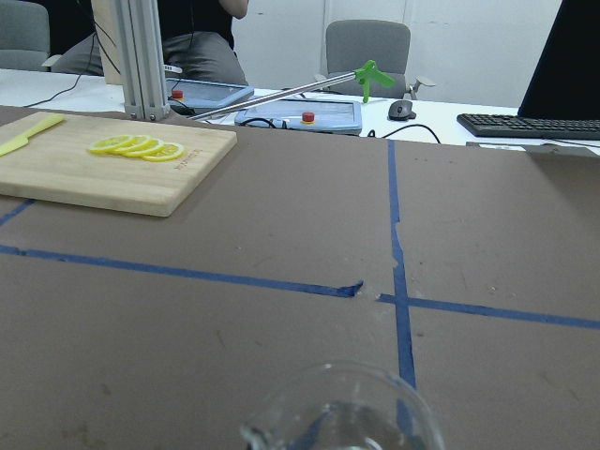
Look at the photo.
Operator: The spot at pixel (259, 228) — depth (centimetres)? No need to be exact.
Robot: 45
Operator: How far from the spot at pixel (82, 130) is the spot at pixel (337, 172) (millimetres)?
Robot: 371
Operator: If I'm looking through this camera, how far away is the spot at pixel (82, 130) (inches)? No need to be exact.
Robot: 24
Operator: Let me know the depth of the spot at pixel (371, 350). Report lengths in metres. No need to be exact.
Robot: 0.31
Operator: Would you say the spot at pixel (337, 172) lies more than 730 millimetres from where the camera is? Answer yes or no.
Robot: No
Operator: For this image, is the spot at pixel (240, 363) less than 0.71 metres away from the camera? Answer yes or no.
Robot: Yes
